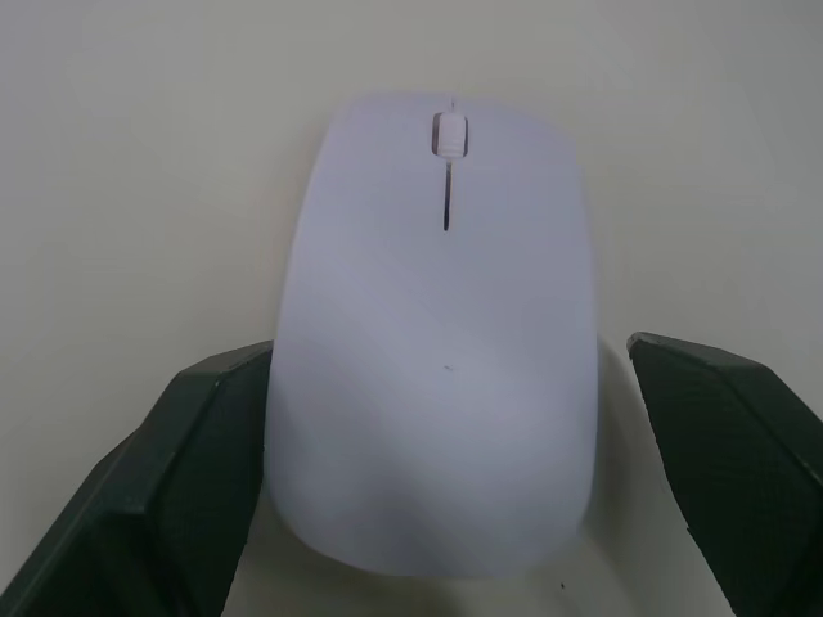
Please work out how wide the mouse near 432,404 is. 5.6cm
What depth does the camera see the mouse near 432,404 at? 8.1cm
